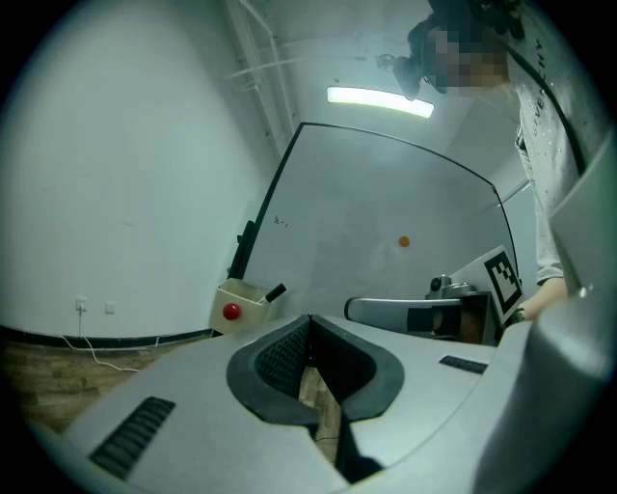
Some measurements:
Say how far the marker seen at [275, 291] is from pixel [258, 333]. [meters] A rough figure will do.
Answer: 0.18 m
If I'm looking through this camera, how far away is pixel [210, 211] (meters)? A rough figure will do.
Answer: 1.61 m
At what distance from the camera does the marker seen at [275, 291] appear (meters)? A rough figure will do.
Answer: 0.26 m
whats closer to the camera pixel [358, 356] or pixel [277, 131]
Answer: Pixel [358, 356]
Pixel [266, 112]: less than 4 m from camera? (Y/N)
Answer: Y
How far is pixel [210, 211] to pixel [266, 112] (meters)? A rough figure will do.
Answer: 1.70 m
